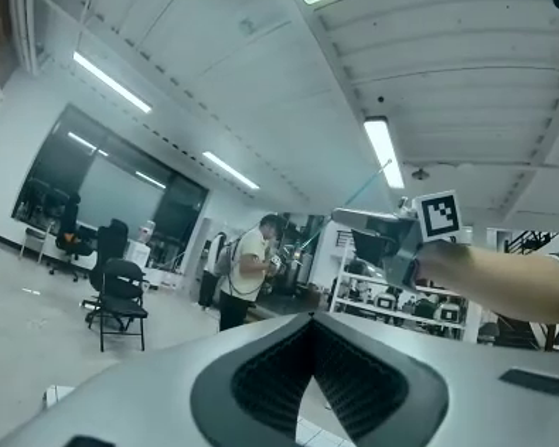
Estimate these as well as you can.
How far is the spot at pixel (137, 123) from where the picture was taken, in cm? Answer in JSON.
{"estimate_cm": 373}

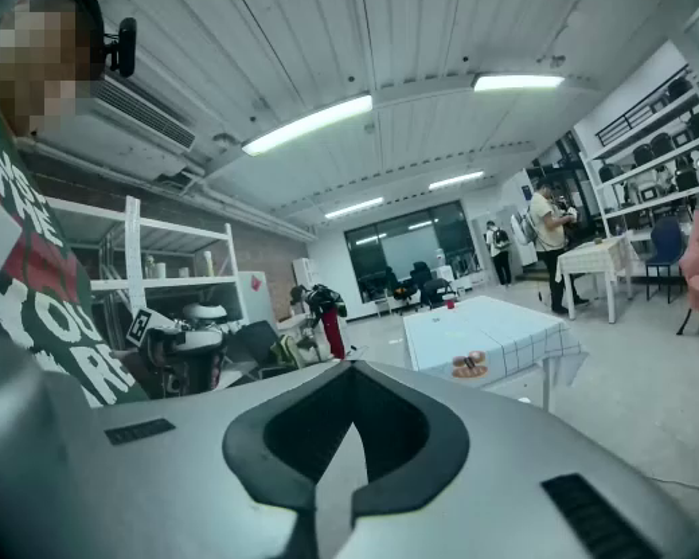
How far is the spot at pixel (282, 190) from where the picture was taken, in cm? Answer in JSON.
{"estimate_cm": 324}

